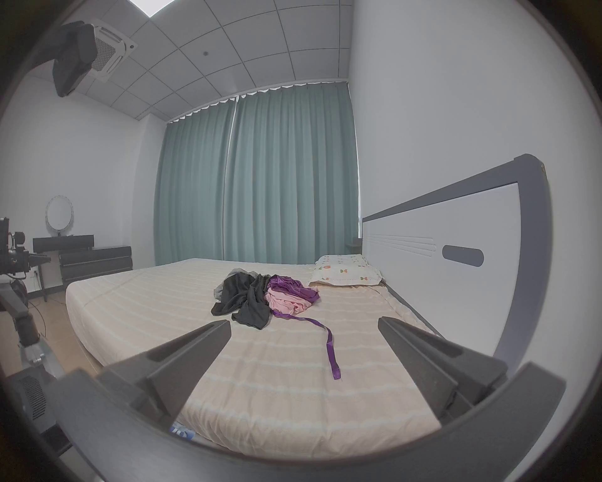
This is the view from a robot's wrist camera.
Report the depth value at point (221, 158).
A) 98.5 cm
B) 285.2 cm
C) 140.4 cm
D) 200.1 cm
D)
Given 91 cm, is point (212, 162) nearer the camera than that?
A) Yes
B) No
B)
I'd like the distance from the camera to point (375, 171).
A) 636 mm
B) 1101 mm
B)
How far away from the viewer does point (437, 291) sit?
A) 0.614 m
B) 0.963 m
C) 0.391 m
C)
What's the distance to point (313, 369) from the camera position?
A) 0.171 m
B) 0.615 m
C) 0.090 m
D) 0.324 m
D)
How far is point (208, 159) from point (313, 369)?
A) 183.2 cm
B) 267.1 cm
B)
